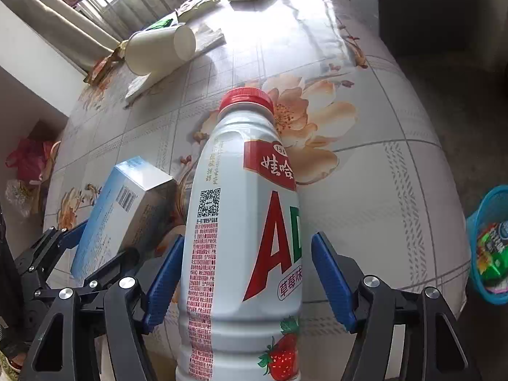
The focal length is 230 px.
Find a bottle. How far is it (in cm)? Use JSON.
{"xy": [241, 252], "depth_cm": 8.6}
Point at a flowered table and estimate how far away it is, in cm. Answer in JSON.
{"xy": [372, 176], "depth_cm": 12.8}
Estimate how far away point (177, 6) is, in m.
1.483
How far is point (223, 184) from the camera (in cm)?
10.0
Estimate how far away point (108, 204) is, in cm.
16.7
